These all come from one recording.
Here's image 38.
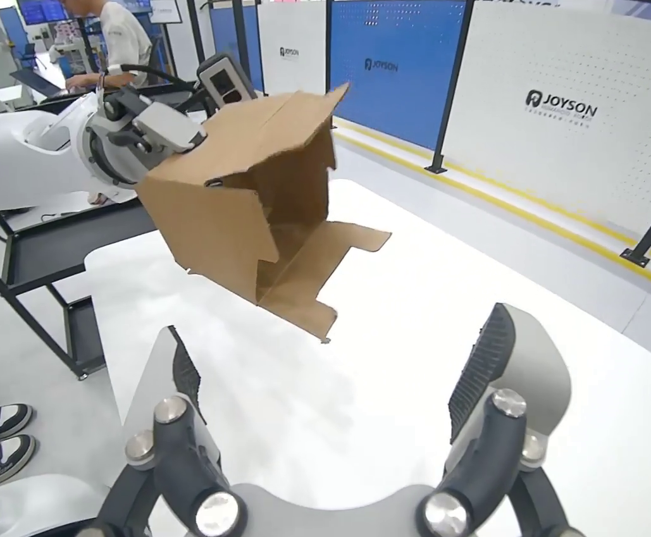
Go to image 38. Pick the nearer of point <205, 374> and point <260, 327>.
Point <205, 374> is nearer.
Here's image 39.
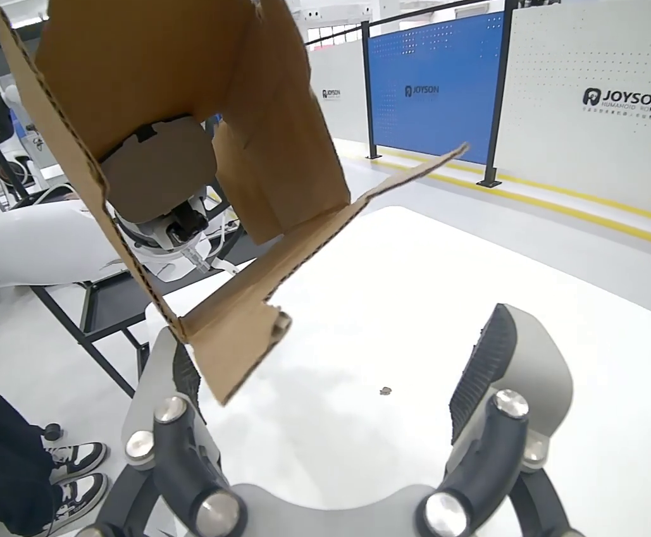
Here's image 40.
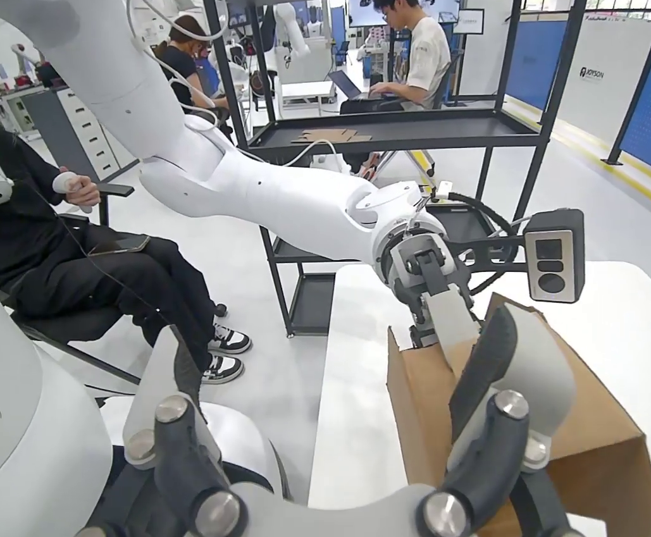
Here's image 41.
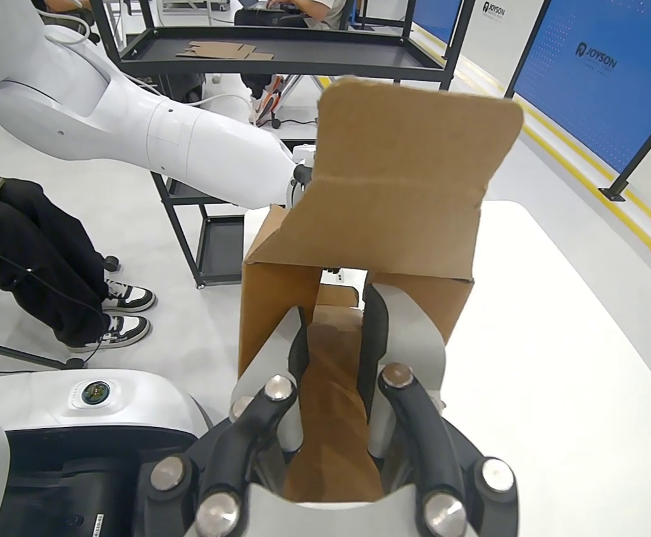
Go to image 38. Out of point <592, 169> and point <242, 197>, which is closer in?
Point <242, 197> is closer.
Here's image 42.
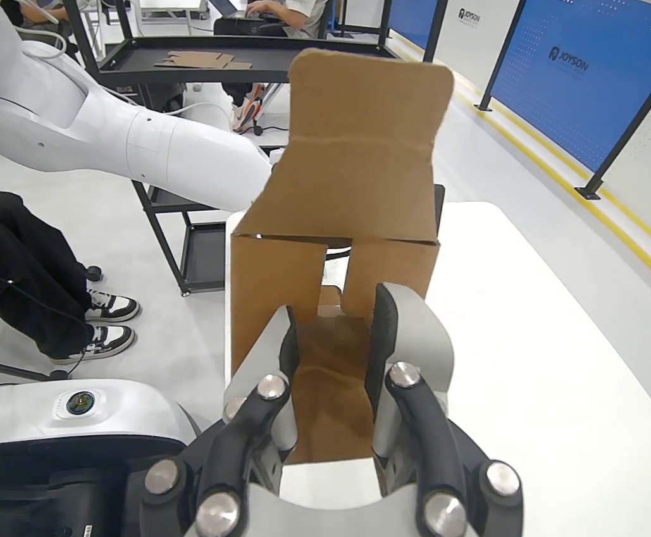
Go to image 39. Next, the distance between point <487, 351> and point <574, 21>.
They're about 222 cm apart.
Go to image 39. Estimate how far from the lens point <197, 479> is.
Estimated at 7 cm.
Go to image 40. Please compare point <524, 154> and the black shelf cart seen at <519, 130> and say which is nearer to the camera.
Going with the black shelf cart seen at <519, 130>.
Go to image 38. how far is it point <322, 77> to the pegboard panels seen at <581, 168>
I get 231 cm.
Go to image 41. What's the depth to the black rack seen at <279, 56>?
About 83 cm.
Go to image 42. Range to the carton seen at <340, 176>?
Roughly 10 cm.
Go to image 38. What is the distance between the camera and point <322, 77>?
293 cm.
